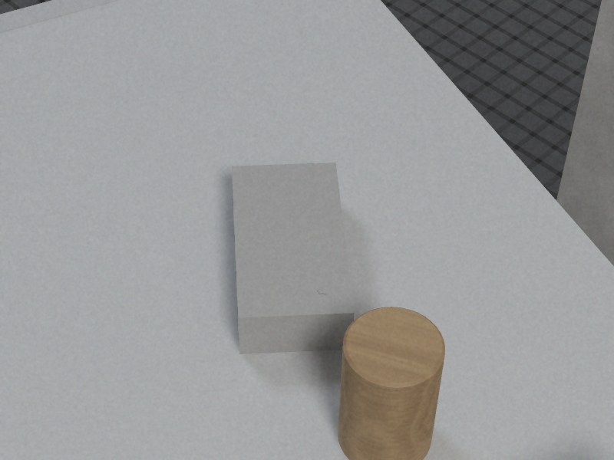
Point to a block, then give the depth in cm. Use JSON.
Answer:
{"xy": [290, 258], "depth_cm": 35.1}

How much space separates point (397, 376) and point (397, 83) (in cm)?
15.3

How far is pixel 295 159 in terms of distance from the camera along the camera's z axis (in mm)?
400

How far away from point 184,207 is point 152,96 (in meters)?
0.052

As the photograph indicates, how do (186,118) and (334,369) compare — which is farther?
(186,118)

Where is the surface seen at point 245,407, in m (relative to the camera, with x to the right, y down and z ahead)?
(-0.016, 0.046, 0.336)

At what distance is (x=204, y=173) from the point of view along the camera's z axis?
395 mm

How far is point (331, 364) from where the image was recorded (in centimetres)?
34.6

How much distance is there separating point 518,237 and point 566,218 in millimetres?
17

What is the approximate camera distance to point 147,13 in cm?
44.8

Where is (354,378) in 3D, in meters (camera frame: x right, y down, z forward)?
(0.011, 0.034, 0.300)

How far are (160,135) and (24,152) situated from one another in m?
0.042

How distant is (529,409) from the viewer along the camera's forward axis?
337mm

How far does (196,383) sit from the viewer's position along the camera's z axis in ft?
1.118

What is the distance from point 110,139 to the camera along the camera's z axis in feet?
1.327

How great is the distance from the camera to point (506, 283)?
0.367 m

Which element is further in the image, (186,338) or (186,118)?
(186,118)

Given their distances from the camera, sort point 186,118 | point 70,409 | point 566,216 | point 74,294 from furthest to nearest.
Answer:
point 186,118, point 566,216, point 74,294, point 70,409
